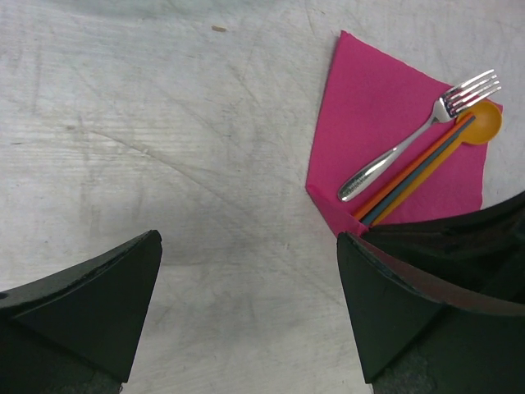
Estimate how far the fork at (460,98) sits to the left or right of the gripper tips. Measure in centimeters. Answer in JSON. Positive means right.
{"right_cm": 19.8}
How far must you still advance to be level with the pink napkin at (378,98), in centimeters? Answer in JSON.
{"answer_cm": 16.9}
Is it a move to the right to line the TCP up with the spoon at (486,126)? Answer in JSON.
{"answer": true}
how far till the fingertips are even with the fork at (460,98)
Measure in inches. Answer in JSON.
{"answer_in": 7.8}
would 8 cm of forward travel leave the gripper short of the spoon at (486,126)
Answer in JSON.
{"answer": true}
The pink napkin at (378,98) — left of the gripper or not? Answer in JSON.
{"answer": false}
